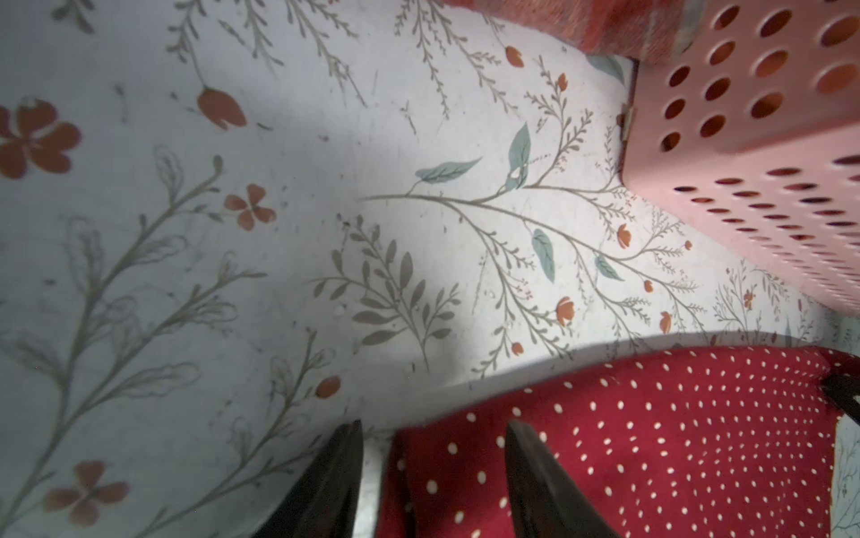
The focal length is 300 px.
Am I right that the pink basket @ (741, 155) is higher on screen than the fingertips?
Yes.

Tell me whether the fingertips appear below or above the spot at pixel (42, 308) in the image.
In the image, the fingertips are below the spot at pixel (42, 308).

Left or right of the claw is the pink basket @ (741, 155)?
Relative to the gripper, the pink basket @ (741, 155) is on the right.

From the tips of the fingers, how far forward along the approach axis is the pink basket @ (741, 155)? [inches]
The forward distance from the fingertips along the gripper's pointing direction to the pink basket @ (741, 155) is 2.0 inches.

